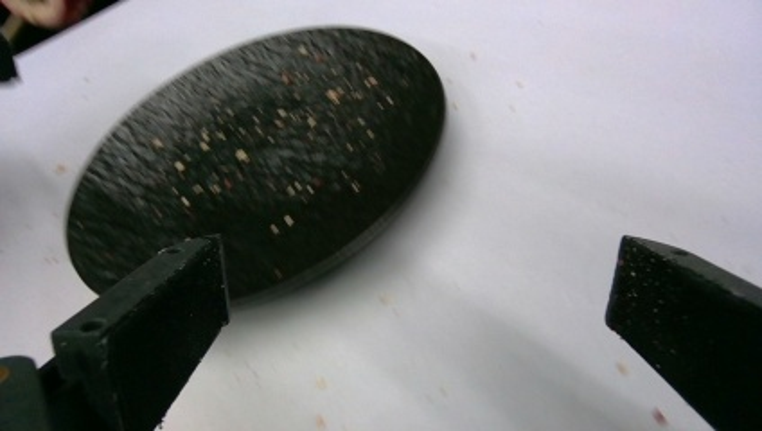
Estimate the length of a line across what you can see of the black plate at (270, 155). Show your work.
True span ≈ 19.7 cm
Edges: (76, 265), (435, 75)
Apparent span = √((435 - 76)² + (265 - 75)²) = 406 px
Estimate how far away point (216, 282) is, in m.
0.084
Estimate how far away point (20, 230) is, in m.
0.241
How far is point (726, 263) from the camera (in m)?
0.138
